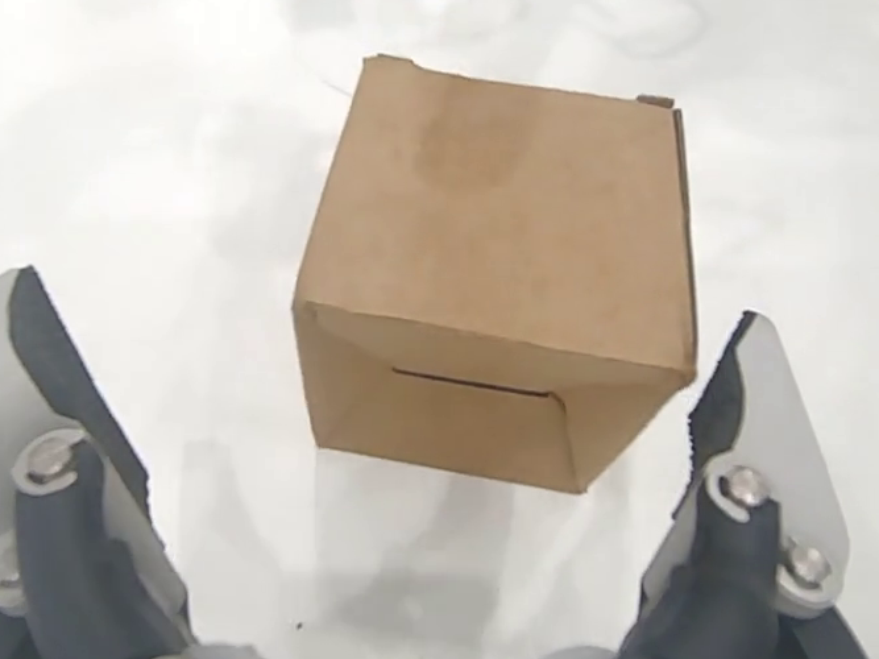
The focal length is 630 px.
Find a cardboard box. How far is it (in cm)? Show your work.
Position in the image: (496, 269)
Edge pixels: (307, 247), (693, 307)
Span in pixels = sqrt((693 - 307)^2 + (307 - 247)^2) = 391 px
Physical span: about 7.8 cm
Distance from the camera = focal length * physical span / span in pixels = 630 * 7.8 / 391 = 12.6 cm
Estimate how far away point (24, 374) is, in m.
0.08
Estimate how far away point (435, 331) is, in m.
0.12
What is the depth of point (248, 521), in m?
0.17
